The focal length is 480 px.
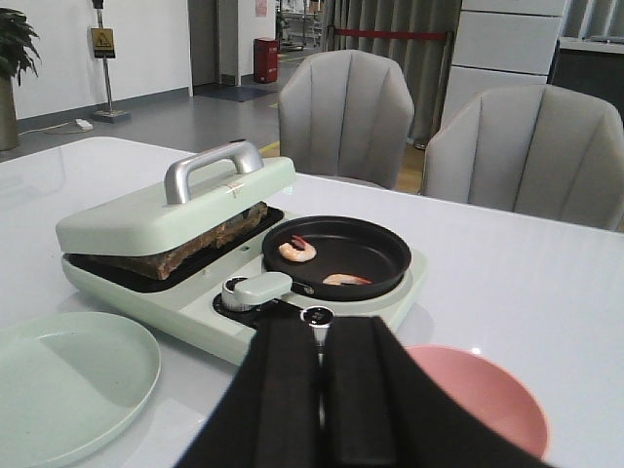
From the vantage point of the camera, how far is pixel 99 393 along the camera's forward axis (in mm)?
417

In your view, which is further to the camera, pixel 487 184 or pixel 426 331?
pixel 487 184

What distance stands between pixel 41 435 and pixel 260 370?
0.38 meters

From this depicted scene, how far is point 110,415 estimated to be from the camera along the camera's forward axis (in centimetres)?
39.4

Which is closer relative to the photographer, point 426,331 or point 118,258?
point 118,258

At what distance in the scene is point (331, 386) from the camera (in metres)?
0.09

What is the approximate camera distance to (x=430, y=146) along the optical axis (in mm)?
1236

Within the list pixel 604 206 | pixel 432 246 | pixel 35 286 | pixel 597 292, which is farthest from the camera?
pixel 604 206

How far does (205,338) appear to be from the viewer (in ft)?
1.42

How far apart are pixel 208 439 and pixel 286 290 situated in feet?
1.19

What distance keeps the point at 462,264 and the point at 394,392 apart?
630 millimetres

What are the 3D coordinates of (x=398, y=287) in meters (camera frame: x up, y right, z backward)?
(-0.067, 0.092, -0.498)

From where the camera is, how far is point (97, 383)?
16.81 inches

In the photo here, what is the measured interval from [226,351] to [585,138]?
108.0cm

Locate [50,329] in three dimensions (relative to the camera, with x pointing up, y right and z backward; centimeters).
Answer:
(-10.5, -25.7, -48.0)

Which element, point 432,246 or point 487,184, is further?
point 487,184

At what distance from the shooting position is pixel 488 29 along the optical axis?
286.6cm

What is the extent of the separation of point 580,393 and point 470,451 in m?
0.48

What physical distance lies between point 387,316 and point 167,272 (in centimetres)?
21.8

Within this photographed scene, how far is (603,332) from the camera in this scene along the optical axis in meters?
0.55

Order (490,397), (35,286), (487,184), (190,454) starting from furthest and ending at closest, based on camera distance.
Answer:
(487,184) > (35,286) > (490,397) > (190,454)

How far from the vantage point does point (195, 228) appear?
460 mm

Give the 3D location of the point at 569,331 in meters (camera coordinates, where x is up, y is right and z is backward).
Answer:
(-0.124, 0.295, -0.549)
